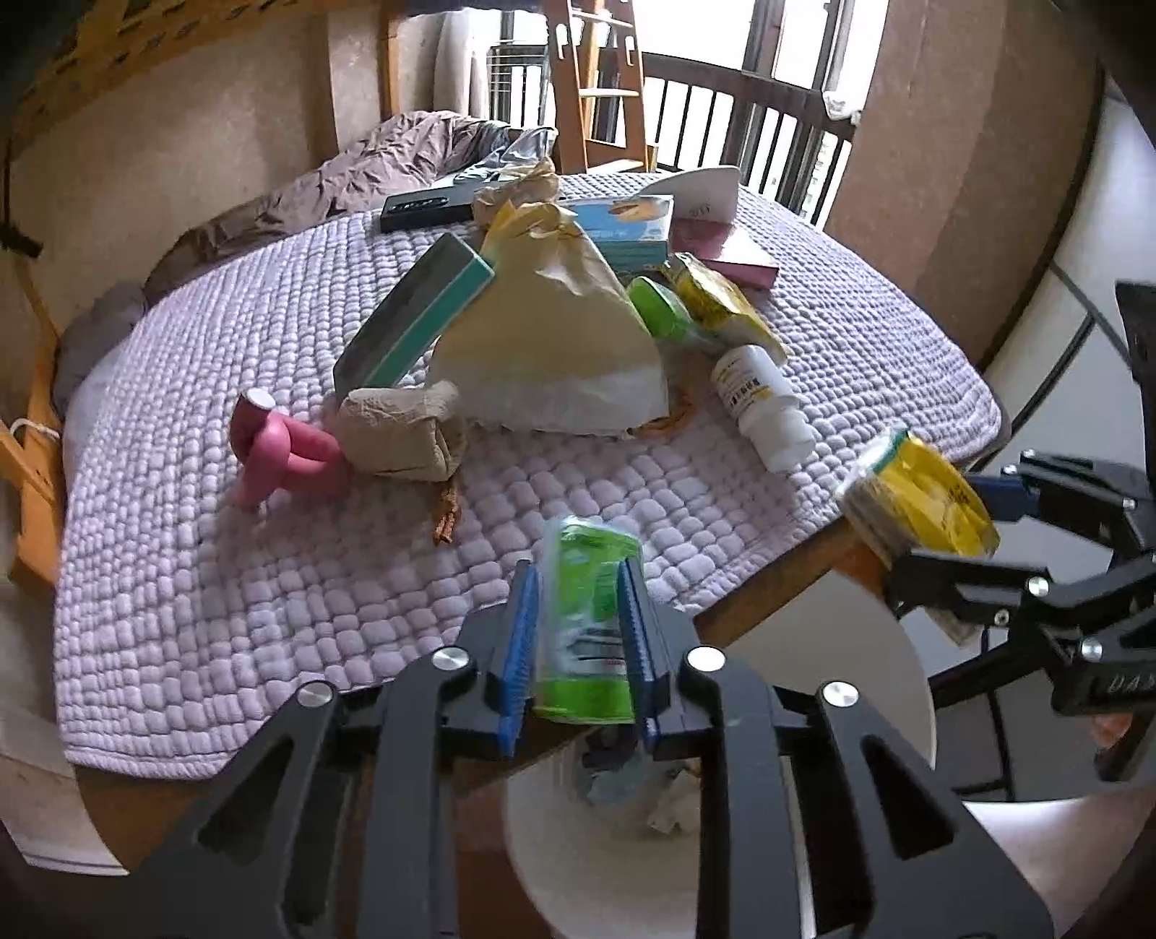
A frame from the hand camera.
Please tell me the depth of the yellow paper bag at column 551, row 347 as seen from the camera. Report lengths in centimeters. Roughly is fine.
It's 16 cm away.
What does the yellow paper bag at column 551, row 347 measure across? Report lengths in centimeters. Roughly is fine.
Around 8 cm across.
